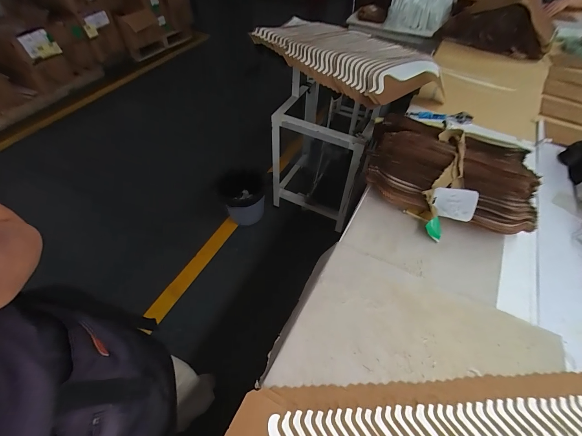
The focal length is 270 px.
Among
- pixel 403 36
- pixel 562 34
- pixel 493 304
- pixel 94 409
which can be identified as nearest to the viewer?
pixel 94 409

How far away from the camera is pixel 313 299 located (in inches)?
23.33

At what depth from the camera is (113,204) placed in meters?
1.68

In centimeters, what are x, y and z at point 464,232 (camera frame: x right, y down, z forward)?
(45.0, 3.8, 70.2)

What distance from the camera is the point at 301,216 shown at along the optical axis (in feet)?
5.43

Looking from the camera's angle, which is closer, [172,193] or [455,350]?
[455,350]

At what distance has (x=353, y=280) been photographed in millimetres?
615

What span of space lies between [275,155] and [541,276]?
114.8cm

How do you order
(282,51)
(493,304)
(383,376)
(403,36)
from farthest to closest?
(403,36) > (282,51) > (493,304) > (383,376)

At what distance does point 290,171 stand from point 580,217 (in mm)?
1242

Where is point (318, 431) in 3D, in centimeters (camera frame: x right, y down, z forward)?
(4.6, 35.9, 45.4)

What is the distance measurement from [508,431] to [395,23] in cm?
228.8

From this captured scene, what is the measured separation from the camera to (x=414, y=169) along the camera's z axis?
73.1cm

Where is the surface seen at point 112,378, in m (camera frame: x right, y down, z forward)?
(-0.265, 0.238, 0.403)

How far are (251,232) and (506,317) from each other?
4.693 ft

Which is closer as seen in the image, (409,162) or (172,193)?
(409,162)

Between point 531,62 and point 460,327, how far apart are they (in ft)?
5.50

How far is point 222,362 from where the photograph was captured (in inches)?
50.00

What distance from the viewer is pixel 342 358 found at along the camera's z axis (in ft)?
1.73

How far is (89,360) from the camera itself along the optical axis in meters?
0.38

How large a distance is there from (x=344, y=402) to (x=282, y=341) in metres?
0.15

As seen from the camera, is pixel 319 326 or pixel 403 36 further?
pixel 403 36

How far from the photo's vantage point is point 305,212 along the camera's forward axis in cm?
163.2
